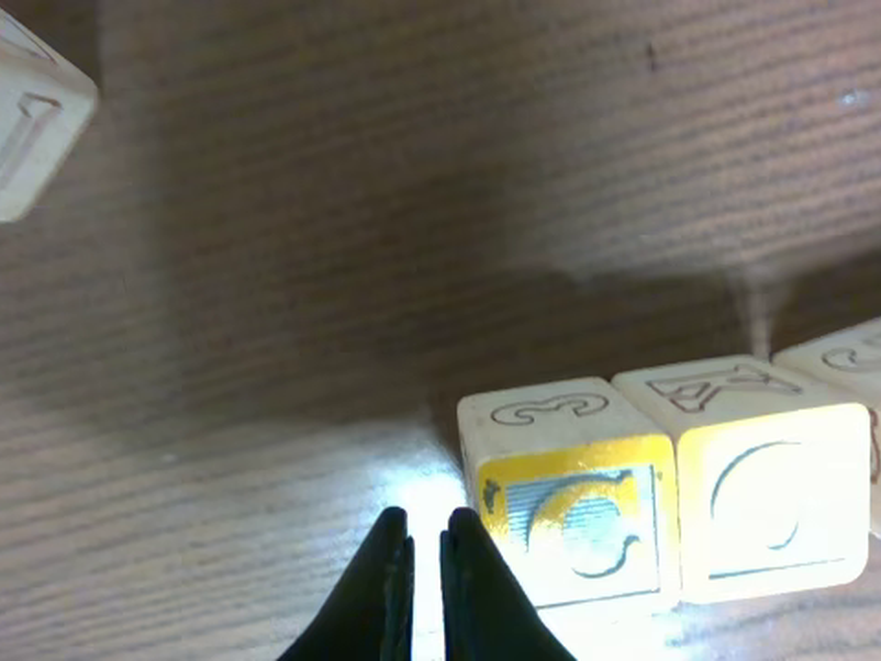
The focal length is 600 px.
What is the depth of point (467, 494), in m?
0.121
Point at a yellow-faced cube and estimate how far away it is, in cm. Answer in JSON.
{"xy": [569, 458], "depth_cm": 8.7}
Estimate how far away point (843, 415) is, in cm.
8.8
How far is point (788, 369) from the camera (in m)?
0.103
